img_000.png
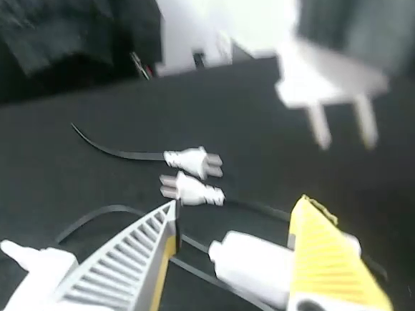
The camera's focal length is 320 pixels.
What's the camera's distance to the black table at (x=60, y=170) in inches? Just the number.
12.4
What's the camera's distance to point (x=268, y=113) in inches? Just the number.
15.7
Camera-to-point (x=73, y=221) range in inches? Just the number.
10.5
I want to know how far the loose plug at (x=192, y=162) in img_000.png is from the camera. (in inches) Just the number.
11.9
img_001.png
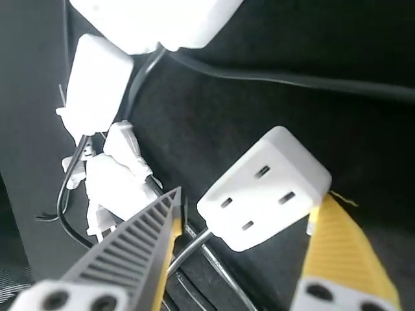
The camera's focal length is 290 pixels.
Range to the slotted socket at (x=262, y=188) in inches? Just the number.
4.3
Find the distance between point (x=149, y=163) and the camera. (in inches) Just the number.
7.5
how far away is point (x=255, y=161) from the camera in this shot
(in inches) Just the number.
4.2
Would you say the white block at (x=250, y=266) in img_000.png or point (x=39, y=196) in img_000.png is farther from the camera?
point (x=39, y=196) in img_000.png
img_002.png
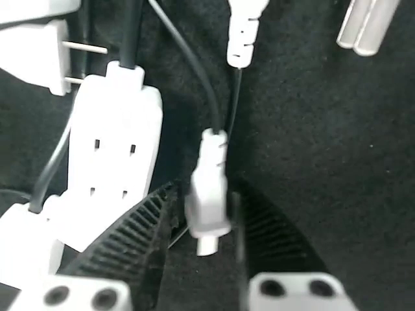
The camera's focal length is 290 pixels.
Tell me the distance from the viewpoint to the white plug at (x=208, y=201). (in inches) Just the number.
5.1
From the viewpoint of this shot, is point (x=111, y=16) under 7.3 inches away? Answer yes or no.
Yes
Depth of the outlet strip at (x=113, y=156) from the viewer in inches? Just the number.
4.7
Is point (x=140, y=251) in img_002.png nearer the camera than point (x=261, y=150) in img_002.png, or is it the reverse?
point (x=140, y=251) in img_002.png
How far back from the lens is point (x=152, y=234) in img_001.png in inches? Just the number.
3.8
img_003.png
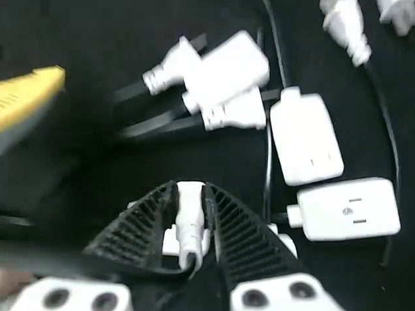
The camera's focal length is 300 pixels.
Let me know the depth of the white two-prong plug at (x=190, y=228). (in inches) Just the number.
4.8
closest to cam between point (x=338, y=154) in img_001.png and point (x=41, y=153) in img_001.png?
point (x=338, y=154) in img_001.png
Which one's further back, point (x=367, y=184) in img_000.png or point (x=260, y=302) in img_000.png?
point (x=367, y=184) in img_000.png
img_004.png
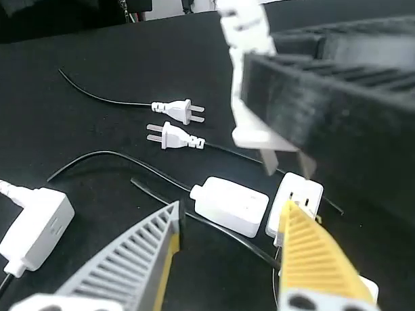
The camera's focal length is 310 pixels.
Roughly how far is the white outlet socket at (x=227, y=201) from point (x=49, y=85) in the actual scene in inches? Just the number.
9.5
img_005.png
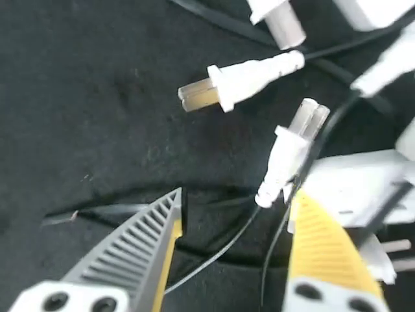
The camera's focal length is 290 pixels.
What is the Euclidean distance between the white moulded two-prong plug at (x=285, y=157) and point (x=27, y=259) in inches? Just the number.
6.1
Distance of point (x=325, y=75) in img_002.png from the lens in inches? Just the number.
4.5
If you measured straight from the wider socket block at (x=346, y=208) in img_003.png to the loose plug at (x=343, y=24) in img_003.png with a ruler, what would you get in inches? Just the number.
4.5
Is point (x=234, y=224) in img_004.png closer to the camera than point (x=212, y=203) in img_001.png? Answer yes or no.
No
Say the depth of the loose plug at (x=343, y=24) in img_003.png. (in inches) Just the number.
7.5
